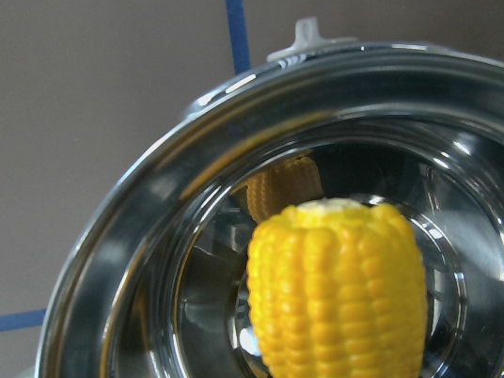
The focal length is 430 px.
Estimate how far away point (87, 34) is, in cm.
25.5
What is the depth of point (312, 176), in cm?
21.9
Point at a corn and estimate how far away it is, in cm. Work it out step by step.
Pixel: (337, 300)
Opposite edges: (251, 319), (425, 319)
Size in pixels = 425 - 251 = 174 px
Actual size ≈ 5.3 cm
Distance = focal length · actual size / size in pixels = 430 · 5.3 / 174 = 13.1 cm
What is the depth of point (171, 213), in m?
0.15
